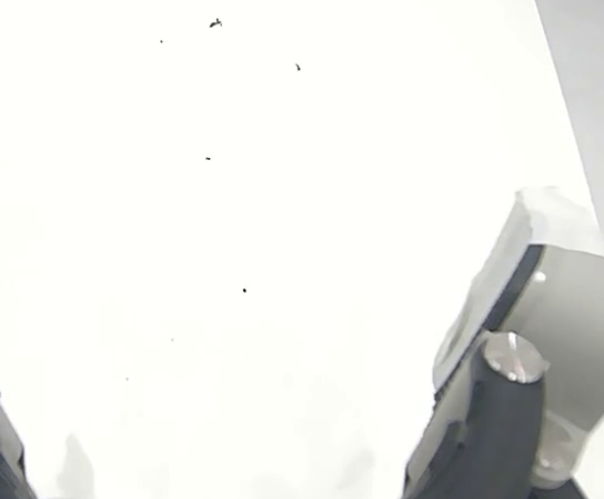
* **the surface at (52, 396) ↔ the surface at (295, 337) distance:** 120mm.
* **larger camera distance the surface at (306, 478) or the surface at (374, 293):** The surface at (374, 293).
* **closer one (the surface at (385, 61), the surface at (52, 396)):** The surface at (52, 396).
* **shallower of the surface at (247, 352) and the surface at (303, 117):** The surface at (247, 352).
